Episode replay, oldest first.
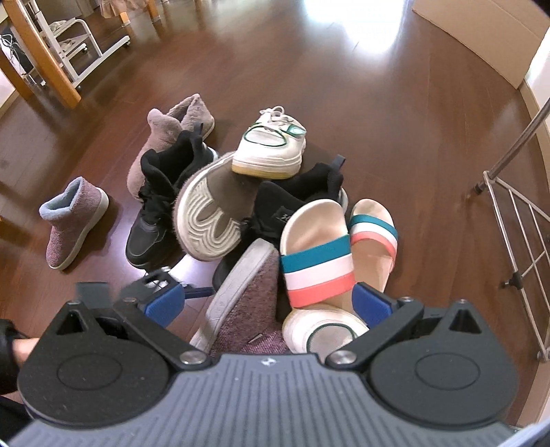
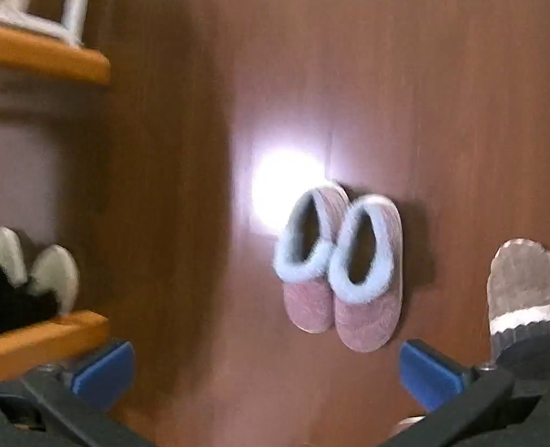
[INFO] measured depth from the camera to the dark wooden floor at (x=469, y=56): 22 in
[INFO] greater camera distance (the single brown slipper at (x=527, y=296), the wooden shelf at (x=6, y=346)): the wooden shelf
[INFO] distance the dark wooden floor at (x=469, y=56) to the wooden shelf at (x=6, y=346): 39 in
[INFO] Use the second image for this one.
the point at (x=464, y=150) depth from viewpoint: 23 in
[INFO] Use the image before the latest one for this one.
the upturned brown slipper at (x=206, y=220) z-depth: 13 in
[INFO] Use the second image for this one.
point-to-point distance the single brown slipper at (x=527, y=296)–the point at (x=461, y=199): 7 in
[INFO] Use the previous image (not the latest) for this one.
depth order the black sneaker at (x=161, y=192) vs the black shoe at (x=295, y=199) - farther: the black sneaker
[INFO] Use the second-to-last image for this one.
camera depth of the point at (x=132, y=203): 21 in
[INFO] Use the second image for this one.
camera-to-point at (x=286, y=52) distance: 27 in
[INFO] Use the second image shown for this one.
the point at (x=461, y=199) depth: 23 in
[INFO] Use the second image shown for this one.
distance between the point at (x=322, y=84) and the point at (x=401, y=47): 6 in
